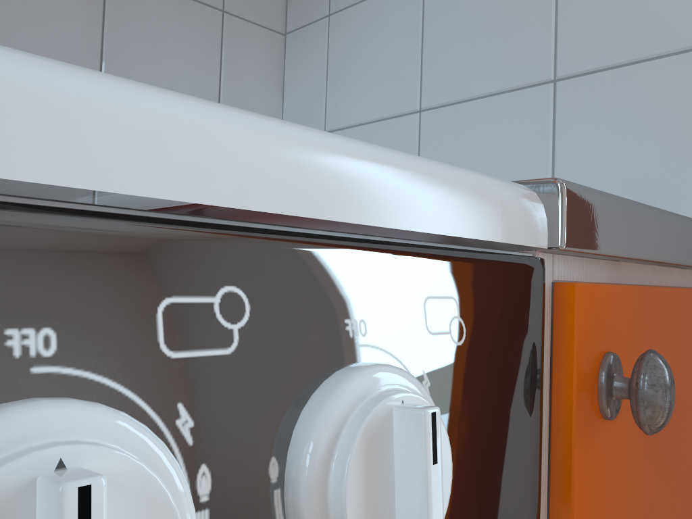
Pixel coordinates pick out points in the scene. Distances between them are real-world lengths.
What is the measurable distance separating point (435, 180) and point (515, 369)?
0.27 ft

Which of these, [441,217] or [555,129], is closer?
[441,217]

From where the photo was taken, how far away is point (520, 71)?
690 mm

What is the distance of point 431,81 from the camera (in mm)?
783

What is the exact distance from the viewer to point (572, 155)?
25.2 inches

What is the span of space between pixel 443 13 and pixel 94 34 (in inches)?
18.2

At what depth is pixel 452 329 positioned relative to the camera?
0.67 feet

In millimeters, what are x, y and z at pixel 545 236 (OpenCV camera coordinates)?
(96, -7, 263)

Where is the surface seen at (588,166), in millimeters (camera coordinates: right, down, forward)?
(272, -90, 626)

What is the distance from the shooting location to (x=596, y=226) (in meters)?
0.29

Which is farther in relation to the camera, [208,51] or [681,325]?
[208,51]

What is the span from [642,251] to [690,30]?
0.35 m

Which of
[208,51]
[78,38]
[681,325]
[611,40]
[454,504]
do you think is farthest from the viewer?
[208,51]

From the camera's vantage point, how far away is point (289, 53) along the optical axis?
1007mm

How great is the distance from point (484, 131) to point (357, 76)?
0.25m

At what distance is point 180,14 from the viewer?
89cm

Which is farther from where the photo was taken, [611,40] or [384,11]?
[384,11]

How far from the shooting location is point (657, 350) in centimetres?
35

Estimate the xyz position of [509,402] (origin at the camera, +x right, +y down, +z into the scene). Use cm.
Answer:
(7, 6, 23)

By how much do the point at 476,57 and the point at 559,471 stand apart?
0.57 metres

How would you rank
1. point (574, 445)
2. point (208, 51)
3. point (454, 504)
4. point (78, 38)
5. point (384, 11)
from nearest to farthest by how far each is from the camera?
point (454, 504), point (574, 445), point (78, 38), point (384, 11), point (208, 51)

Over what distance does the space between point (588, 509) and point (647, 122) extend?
1.42 ft

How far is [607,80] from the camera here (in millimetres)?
617
